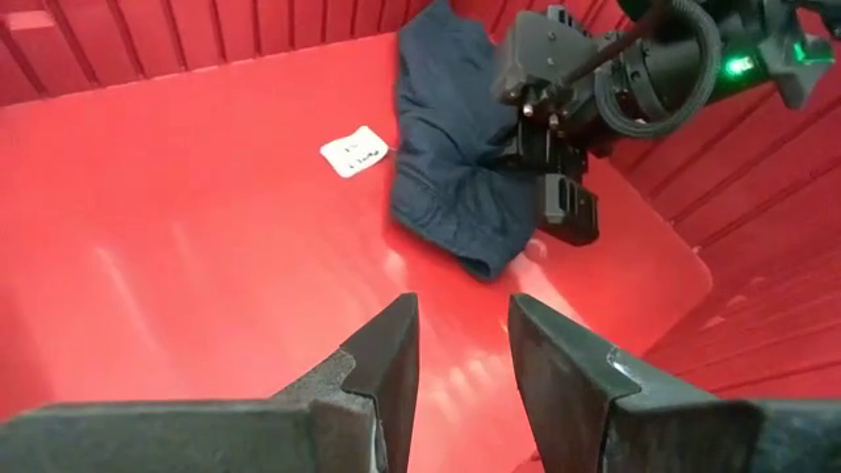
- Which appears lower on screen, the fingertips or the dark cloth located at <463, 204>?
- The fingertips.
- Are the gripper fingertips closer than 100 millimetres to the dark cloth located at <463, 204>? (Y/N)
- N.
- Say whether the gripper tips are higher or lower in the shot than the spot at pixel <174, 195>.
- Lower.
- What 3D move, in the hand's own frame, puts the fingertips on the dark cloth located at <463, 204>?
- Right by 20 millimetres, then down by 32 millimetres, then forward by 230 millimetres.
